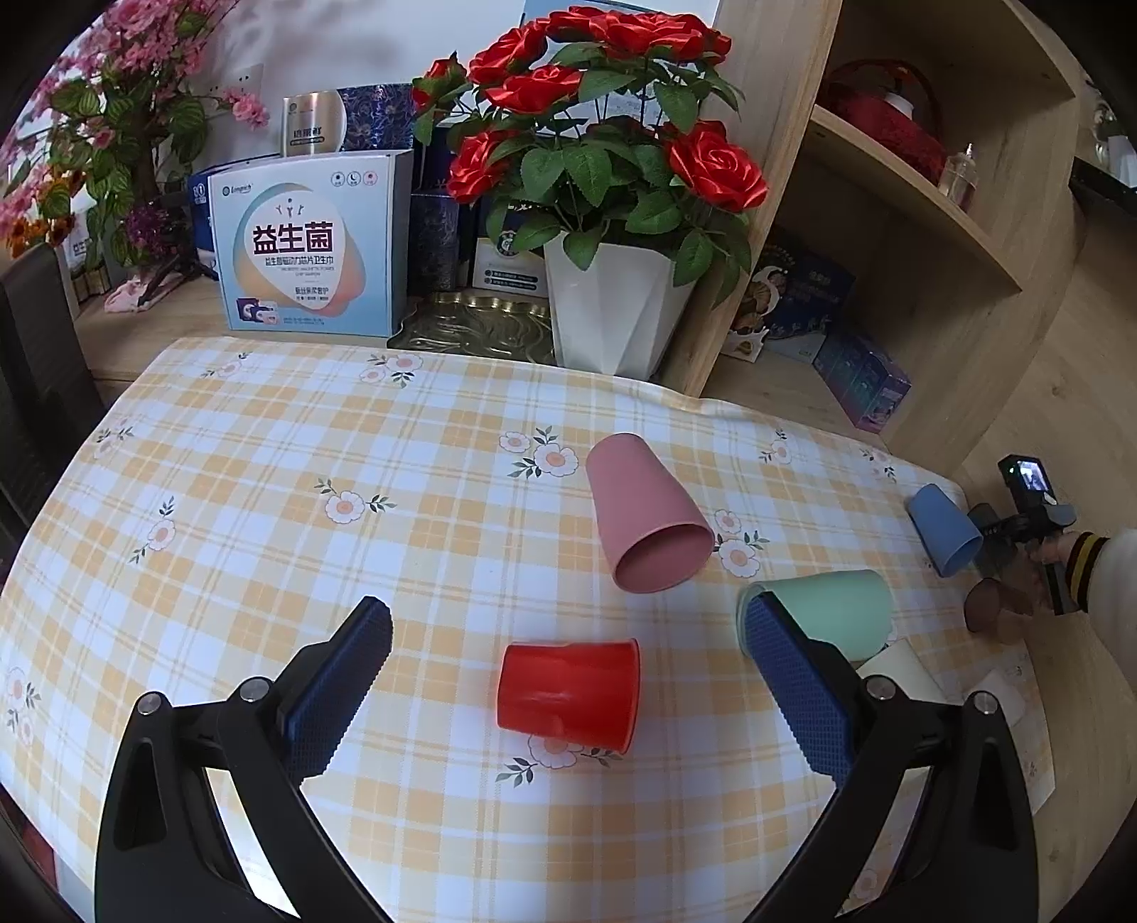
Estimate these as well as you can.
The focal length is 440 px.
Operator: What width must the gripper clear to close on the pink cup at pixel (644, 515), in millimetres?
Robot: 65 mm
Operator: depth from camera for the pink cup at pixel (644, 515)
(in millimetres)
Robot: 263 mm
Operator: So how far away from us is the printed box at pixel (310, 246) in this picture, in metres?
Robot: 0.41 m
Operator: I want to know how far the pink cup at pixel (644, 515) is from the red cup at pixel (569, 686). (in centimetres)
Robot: 11 cm
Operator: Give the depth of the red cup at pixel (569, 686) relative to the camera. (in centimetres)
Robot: 19 cm
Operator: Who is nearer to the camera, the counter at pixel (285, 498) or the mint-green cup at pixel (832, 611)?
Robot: the mint-green cup
